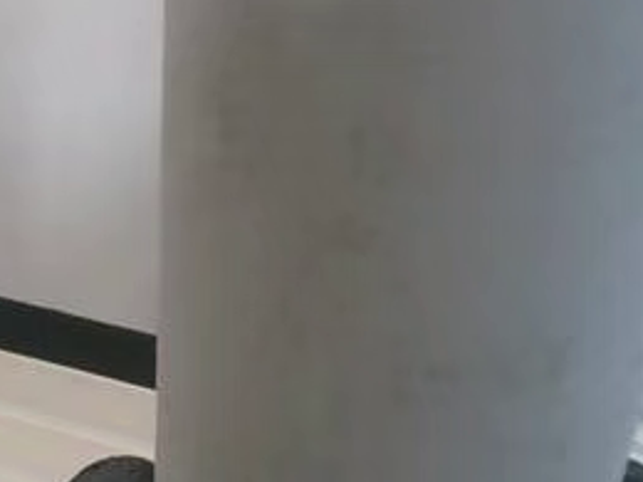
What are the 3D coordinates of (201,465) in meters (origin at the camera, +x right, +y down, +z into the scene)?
(-0.008, 0.014, 0.062)

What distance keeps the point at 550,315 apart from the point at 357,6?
0.02 metres

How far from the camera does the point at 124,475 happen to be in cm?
8.0

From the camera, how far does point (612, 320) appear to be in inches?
2.27

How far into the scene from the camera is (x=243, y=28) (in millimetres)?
57

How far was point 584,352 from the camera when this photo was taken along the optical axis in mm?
57

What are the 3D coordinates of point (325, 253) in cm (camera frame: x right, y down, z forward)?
(0.0, 0.1, 5.5)

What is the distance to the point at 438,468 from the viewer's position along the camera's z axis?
56 millimetres

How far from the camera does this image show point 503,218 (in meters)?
0.05

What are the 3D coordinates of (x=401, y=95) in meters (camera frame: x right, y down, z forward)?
(0.004, -0.007, 0.053)

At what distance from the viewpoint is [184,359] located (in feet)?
0.21

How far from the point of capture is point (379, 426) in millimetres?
55

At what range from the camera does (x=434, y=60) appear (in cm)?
5.3
